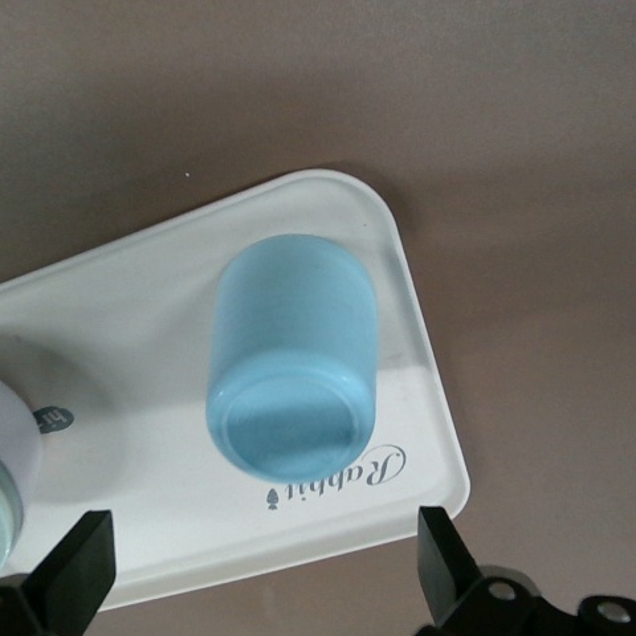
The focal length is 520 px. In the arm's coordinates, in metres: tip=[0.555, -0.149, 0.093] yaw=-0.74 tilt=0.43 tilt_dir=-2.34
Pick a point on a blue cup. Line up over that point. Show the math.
Blue cup: at (296, 374)
Where the gripper would land: (271, 481)
Gap right in the picture ≈ 0.010 m
Gap up in the picture ≈ 0.043 m
Picture right, in the arm's axes = (cos(yaw), sin(yaw)) = (cos(-0.74), sin(-0.74)) = (0.738, -0.674)
Picture up, in the arm's axes = (-sin(yaw), cos(yaw)) = (0.674, 0.738)
Move = gap right × picture right + gap up × picture up = 0.010 × (0.738, -0.674) + 0.043 × (0.674, 0.738) = (0.036, 0.025) m
Target = tip + move = (0.555, -0.149) + (0.036, 0.025) = (0.591, -0.124) m
Length of the move = √(0.036² + 0.025²) = 0.044 m
Lined up to begin with (within 0.02 m)? 0.044 ≥ 0.02, so no
